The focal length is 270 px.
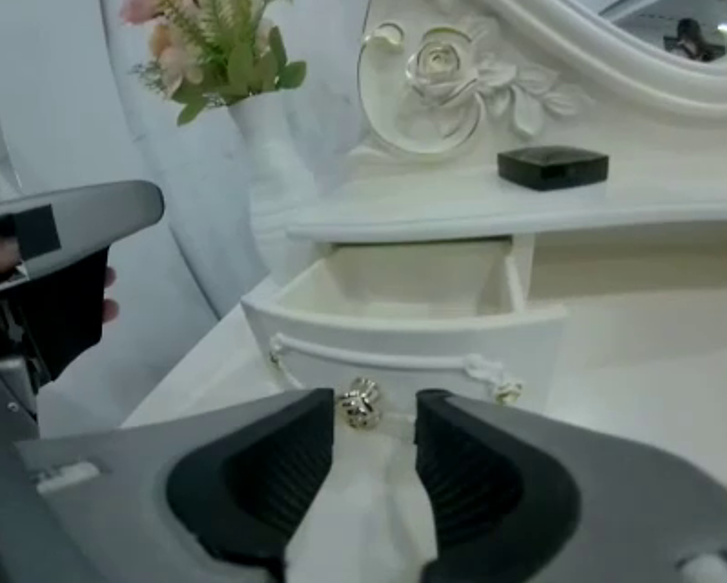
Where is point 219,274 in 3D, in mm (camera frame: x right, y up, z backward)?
(-318, 32, -571)

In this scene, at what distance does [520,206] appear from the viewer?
0.14 m

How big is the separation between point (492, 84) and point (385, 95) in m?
0.10

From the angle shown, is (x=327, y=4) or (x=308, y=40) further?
(x=308, y=40)

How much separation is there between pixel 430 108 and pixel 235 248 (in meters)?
0.43

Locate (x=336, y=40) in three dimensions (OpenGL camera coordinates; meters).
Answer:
(-0.033, 0.272, -0.227)

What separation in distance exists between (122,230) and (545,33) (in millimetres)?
316

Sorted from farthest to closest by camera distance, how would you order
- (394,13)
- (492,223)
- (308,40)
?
(308,40) > (394,13) > (492,223)

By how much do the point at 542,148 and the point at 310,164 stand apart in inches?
10.75

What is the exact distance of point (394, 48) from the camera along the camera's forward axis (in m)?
0.19

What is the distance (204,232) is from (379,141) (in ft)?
1.41

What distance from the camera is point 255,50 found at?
0.17 m

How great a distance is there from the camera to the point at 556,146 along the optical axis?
0.18 meters

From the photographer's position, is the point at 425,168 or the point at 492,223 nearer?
the point at 492,223

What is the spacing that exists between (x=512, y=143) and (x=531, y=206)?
0.12m

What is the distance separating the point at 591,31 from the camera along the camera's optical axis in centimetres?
11.7

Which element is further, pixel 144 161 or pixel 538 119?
pixel 144 161

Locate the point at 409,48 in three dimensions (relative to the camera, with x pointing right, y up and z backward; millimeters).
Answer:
(41, 220, -190)

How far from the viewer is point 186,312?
58.8 cm

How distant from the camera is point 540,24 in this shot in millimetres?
132

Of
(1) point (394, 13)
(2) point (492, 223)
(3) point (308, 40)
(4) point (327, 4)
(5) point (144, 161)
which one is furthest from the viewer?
(5) point (144, 161)

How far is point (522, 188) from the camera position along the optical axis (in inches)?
6.53

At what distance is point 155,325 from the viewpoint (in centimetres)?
52.0
